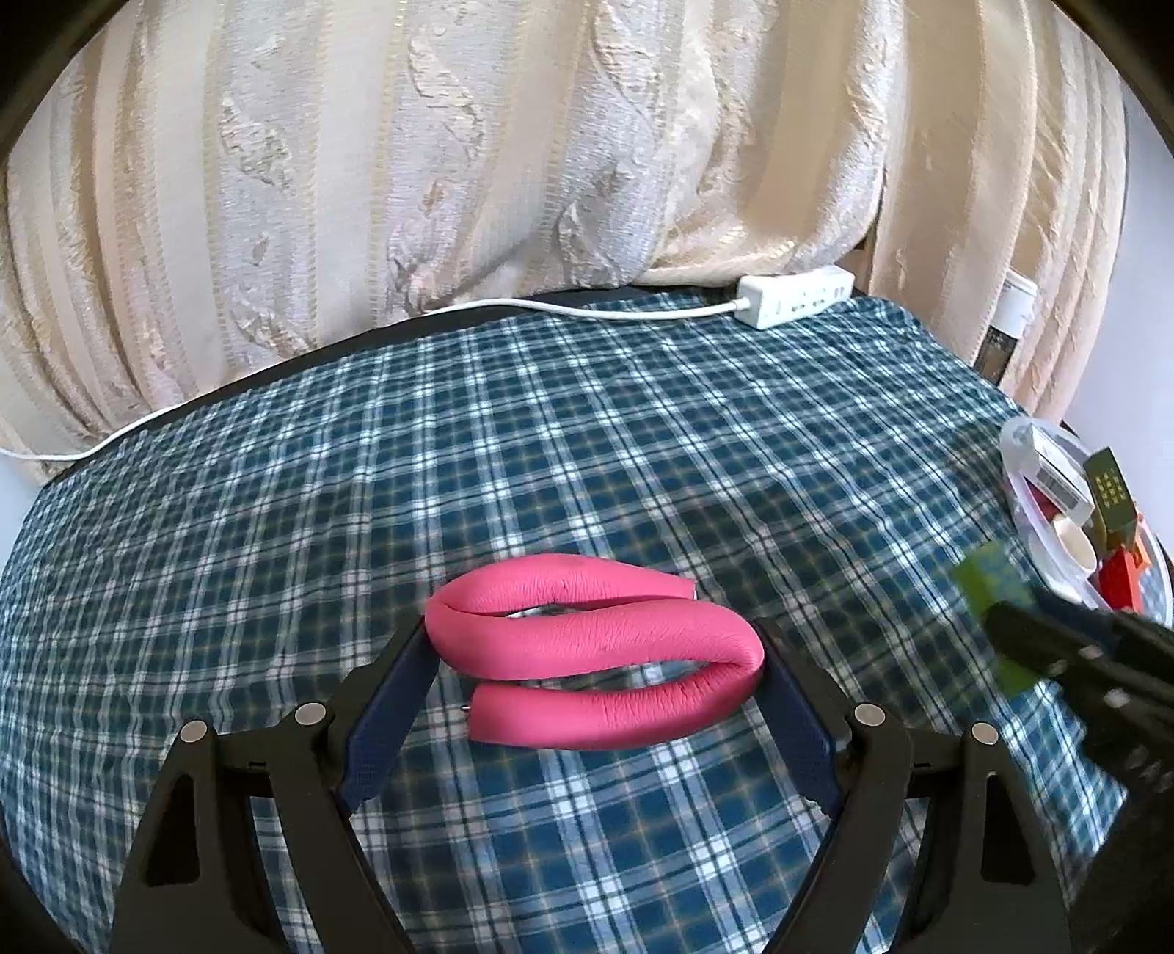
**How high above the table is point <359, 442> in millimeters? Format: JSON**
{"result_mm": 0}

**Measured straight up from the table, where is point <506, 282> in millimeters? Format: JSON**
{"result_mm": 25}

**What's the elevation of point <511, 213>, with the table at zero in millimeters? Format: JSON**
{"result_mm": 101}

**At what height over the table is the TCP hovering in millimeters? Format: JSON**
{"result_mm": 47}

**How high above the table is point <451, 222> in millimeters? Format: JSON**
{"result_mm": 97}

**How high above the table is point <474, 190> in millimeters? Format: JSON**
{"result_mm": 125}

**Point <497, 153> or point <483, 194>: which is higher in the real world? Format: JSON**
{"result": "point <497, 153>"}

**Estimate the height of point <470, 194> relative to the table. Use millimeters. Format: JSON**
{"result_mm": 121}

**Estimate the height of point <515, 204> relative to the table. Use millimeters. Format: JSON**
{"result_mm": 110}

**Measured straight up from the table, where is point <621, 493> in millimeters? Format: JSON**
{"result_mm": 0}

